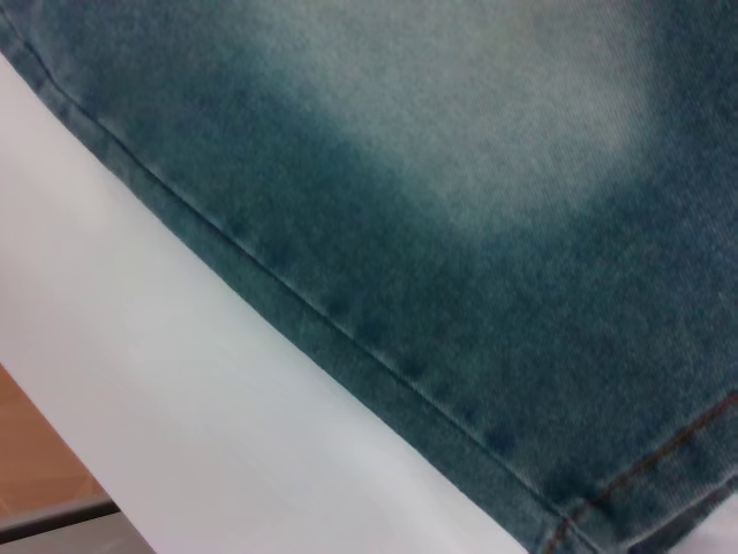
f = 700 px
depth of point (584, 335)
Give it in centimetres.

20.2

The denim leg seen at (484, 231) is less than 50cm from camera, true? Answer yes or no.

yes

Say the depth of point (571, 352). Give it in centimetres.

20.4

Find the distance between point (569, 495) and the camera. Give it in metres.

0.200

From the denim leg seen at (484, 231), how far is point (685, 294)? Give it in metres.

0.060

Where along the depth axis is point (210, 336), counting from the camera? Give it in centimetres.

26.1

